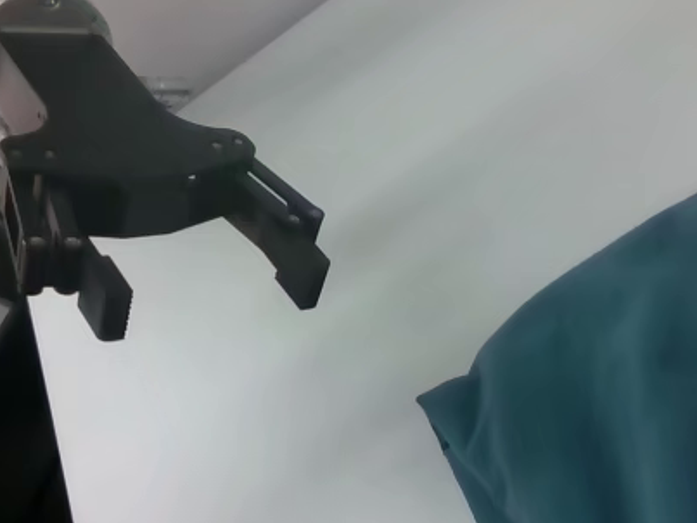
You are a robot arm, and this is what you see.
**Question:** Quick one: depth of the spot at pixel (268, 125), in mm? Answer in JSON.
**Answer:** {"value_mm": 729}

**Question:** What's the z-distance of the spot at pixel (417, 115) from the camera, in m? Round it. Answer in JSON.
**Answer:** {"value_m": 0.63}

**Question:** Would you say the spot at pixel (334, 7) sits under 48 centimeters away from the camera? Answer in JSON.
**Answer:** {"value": false}

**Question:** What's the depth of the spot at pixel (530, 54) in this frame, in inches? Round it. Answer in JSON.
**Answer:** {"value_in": 24}

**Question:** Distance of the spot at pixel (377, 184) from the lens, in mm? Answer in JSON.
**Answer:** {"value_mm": 601}

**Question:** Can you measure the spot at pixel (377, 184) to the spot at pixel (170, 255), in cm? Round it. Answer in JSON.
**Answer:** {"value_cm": 15}

